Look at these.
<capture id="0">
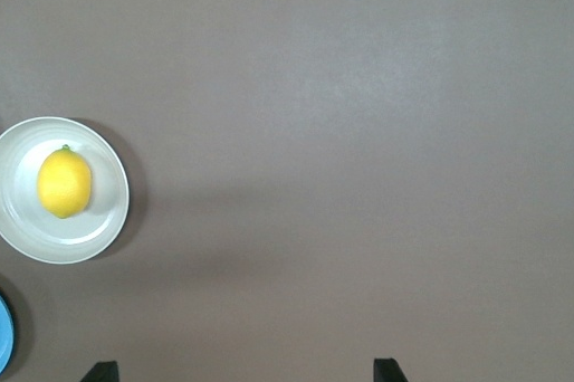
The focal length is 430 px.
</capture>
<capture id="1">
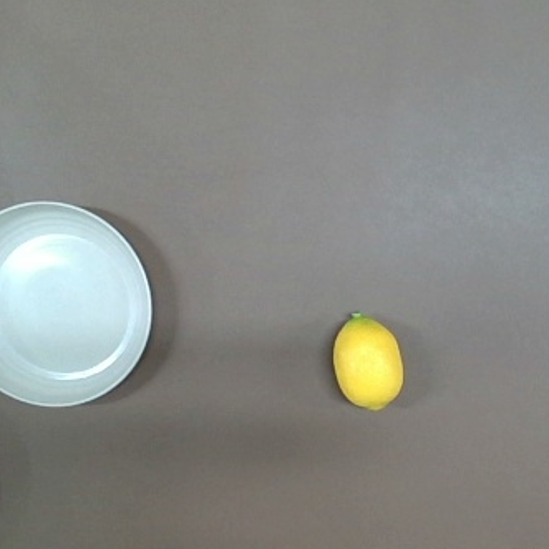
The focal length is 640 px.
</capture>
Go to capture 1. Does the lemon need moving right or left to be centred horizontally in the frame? Left
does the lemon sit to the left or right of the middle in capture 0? Left
